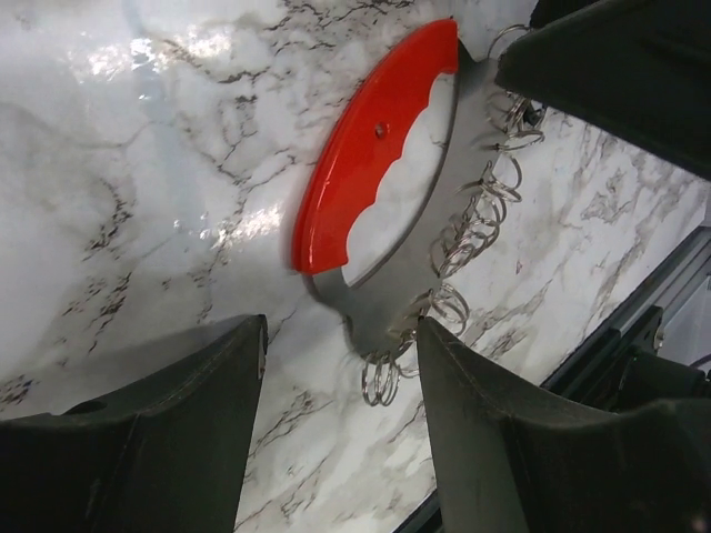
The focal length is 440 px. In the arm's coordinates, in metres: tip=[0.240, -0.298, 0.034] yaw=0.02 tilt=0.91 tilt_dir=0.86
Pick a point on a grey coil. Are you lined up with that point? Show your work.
Grey coil: pixel (470, 233)
Going straight down, the gripper lands at: (304, 311)
Offset right in the picture ≈ 0.099 m
Offset up in the picture ≈ 0.019 m
Picture right, in the arm's axes = (cos(yaw), sin(yaw)) = (cos(0.02), sin(0.02)) = (1.000, 0.020)
Picture up, in the arm's axes = (-sin(yaw), cos(yaw)) = (-0.020, 1.000)
Move = offset right × picture right + offset up × picture up = 0.099 × (1.000, 0.020) + 0.019 × (-0.020, 1.000) = (0.099, 0.021) m
Goal = tip + move = (0.240, -0.298) + (0.099, 0.021) = (0.339, -0.277) m
Distance to move = √(0.099² + 0.021²) = 0.101 m
Lined up (within 0.02 m)? 0.101 ≥ 0.02, so no
